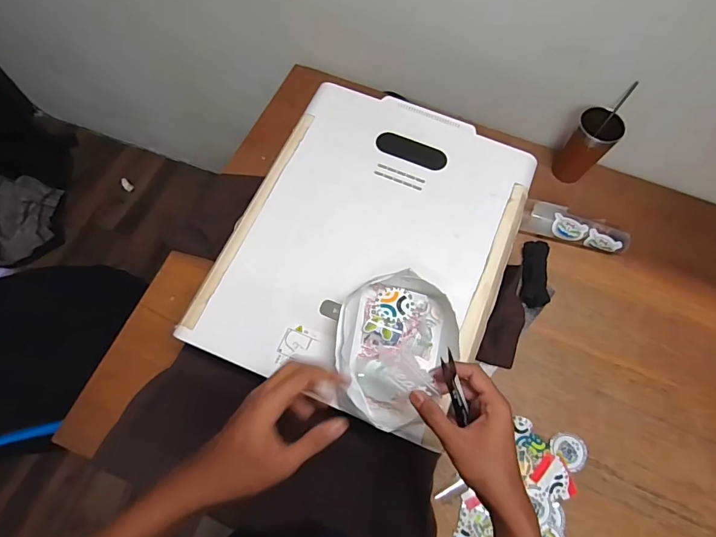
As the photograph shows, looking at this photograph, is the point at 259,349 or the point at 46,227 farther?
the point at 46,227

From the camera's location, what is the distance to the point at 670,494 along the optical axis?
2.220 ft

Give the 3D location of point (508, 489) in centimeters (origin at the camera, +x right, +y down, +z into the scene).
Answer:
(13.9, 20.4, 38.8)

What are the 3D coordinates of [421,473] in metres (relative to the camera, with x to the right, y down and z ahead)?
(0.097, 0.311, 0.642)

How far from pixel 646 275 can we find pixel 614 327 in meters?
0.144

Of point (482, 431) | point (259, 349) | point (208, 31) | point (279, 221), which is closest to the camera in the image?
point (482, 431)

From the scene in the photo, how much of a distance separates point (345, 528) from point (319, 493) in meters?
0.063

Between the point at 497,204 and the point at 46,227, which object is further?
the point at 46,227

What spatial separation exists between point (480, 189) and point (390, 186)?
5.67 inches

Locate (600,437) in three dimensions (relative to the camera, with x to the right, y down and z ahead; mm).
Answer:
(410, 285, 706)

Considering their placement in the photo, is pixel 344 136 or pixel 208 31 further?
pixel 208 31

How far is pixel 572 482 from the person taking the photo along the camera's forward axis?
682 millimetres

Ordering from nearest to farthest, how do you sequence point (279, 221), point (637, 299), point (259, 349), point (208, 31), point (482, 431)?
point (482, 431) < point (259, 349) < point (279, 221) < point (637, 299) < point (208, 31)

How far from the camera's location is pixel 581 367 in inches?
29.58

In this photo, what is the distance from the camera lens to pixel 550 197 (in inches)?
38.07

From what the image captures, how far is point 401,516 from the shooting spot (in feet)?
2.085

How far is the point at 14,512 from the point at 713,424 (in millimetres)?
1854

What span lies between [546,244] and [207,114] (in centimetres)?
150.0

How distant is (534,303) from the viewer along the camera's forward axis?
0.786m

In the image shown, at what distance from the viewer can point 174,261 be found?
817 millimetres

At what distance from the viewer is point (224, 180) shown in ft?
2.910

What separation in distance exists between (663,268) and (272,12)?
1639 millimetres

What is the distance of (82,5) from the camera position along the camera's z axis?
1.659 meters
